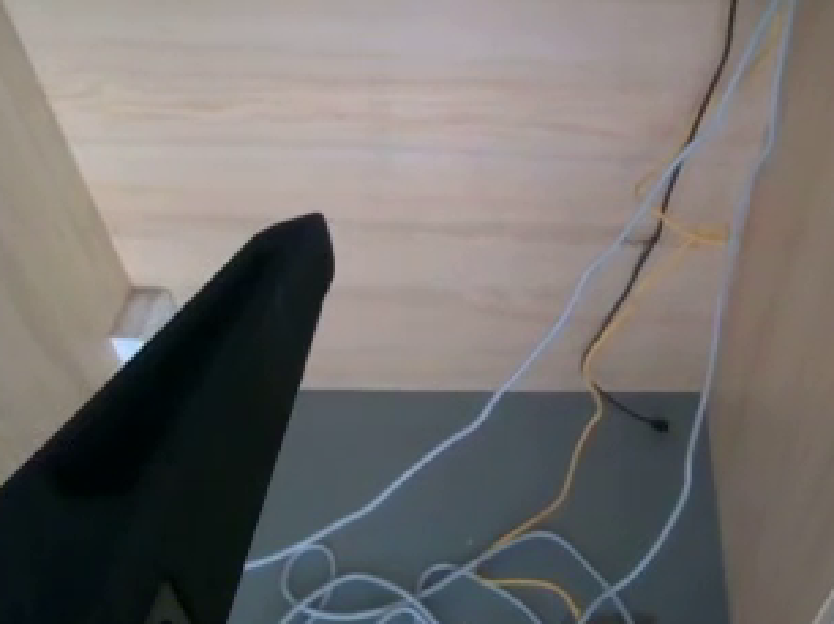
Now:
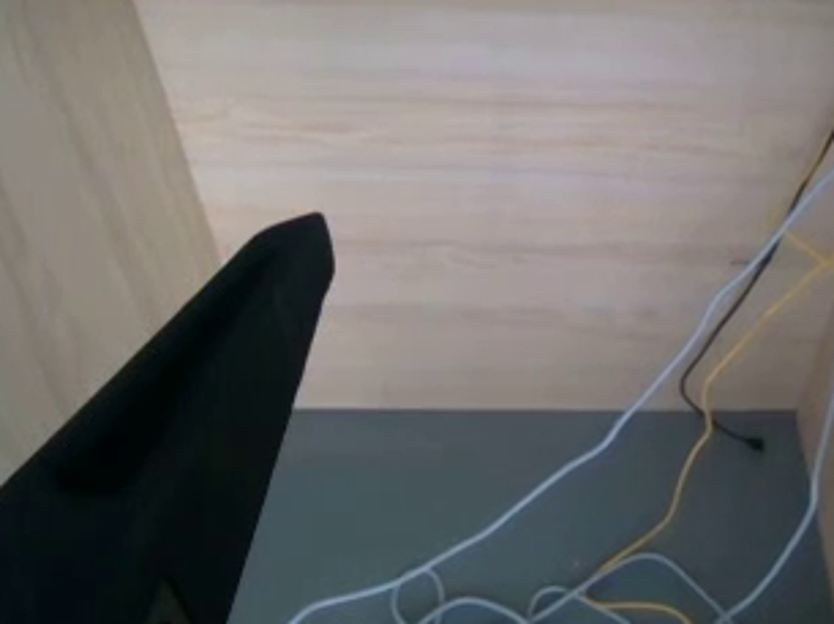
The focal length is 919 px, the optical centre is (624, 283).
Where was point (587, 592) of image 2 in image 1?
[476, 569]
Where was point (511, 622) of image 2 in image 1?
[397, 598]
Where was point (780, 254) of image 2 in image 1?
[663, 233]
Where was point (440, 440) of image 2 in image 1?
[344, 418]
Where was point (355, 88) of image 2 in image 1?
[222, 64]
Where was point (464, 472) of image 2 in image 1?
[365, 450]
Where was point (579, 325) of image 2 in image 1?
[474, 304]
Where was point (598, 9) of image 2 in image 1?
out of view
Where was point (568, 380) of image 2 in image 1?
[470, 360]
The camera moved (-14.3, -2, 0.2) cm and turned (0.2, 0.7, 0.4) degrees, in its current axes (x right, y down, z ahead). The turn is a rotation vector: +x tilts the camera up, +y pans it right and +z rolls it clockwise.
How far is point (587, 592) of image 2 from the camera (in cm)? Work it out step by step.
Match in image 1: (476, 569)
Lens distortion: small
With the camera's turn undone = (476, 569) rotated by (-0.2, -0.7, -0.4) degrees = (466, 574)
Disparity in x = 466 - 587 = -121 px
Pixels from centre = 466 - 624 = -158 px
Depth = (focal length * move right - pixels from centre * move ahead) / disparity = (919 * (-14.3) - (-158) * 0.2) / (-121) = (-13141.7 - (-31.6)) / (-121) = -13110.1 / (-121) = 108.3 cm
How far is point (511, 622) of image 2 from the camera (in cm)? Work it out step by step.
Match in image 1: (397, 598)
Lens distortion: small
With the camera's turn undone = (397, 598) rotated by (-0.2, -0.7, -0.4) degrees = (387, 604)
Disparity in x = 387 - 511 = -124 px
Pixels from centre = 387 - 624 = -237 px
Depth = (focal length * move right - pixels from centre * move ahead) / disparity = (919 * (-14.3) - (-237) * 0.2) / (-124) = (-13141.7 - (-47.4)) / (-124) = -13094.3 / (-124) = 105.6 cm
